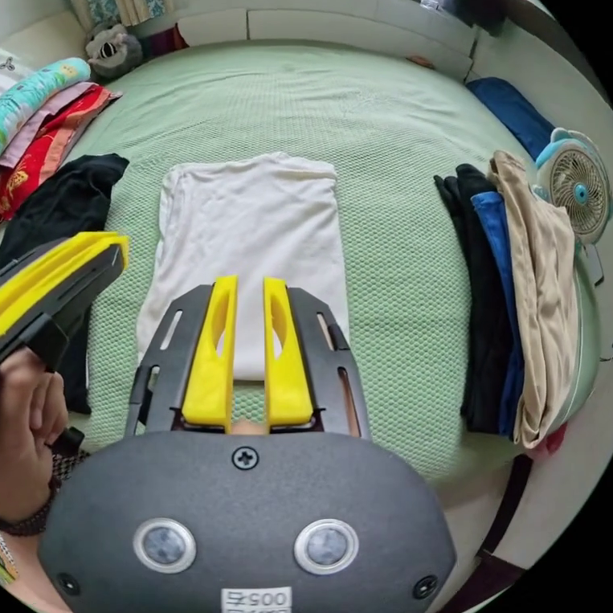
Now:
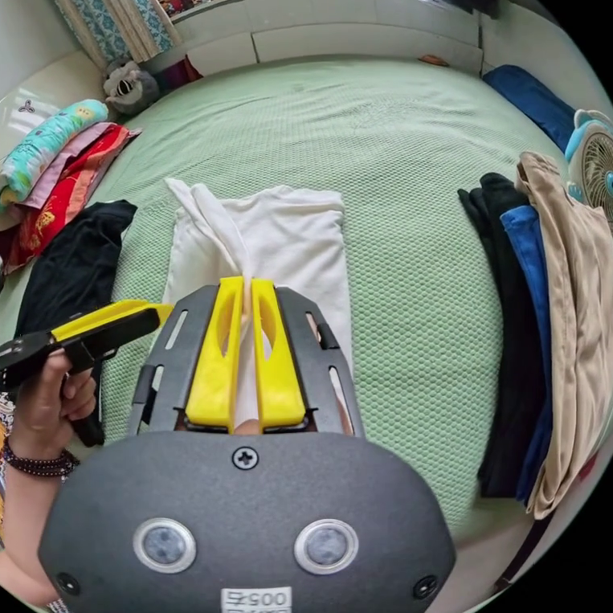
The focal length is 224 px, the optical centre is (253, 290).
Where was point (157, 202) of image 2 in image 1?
[147, 160]
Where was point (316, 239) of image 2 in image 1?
[313, 201]
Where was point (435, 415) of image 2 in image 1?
[419, 357]
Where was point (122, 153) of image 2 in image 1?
[101, 114]
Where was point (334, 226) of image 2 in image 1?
[329, 191]
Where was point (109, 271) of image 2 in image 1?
[98, 224]
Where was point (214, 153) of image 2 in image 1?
[206, 118]
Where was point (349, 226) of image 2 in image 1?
[340, 194]
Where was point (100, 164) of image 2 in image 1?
[79, 124]
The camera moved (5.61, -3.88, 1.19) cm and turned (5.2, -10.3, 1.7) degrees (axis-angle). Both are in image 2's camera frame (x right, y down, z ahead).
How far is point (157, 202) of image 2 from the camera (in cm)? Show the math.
In image 1: (147, 160)
Lens distortion: too large to triangulate
Depth by eye: about 45.3 cm
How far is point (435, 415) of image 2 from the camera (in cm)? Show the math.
In image 1: (419, 357)
Lens distortion: too large to triangulate
Depth by eye: about 17.5 cm
